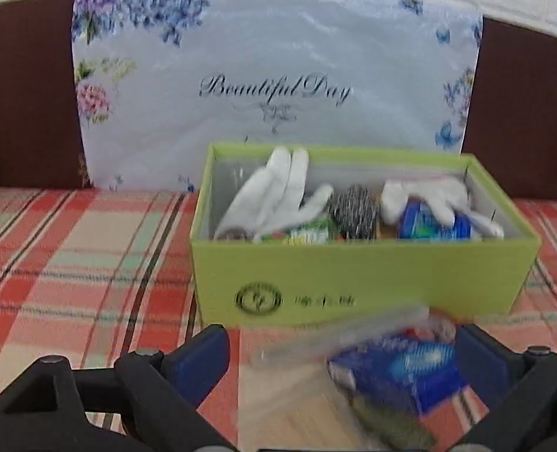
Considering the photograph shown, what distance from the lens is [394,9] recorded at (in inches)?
17.04

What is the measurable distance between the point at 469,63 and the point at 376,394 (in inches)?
16.00

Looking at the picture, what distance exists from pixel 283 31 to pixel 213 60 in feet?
0.274

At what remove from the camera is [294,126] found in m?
0.502

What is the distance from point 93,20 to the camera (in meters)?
0.428

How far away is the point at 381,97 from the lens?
0.485m

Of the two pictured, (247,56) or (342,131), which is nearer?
(247,56)

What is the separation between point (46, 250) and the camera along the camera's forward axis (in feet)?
1.363

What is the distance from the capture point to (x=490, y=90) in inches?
18.84

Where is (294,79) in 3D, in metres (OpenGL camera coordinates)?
(0.015, 0.165, -0.473)

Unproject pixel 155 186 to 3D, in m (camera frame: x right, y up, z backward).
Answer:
(-0.157, 0.050, -0.541)

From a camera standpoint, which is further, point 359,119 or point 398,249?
point 359,119

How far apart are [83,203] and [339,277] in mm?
346

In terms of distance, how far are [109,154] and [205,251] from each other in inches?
11.51

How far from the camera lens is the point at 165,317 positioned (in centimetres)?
35.1

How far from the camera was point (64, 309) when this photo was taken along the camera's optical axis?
0.349 metres

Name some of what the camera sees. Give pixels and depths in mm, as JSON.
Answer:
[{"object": "white gloves", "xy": [278, 191], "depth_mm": 393}, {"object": "floral sheet", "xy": [278, 73], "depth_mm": 469}, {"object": "woven checked cloth", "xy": [54, 273], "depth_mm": 387}, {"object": "scourer", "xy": [354, 208], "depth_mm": 357}, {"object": "green box", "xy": [366, 279], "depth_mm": 318}]
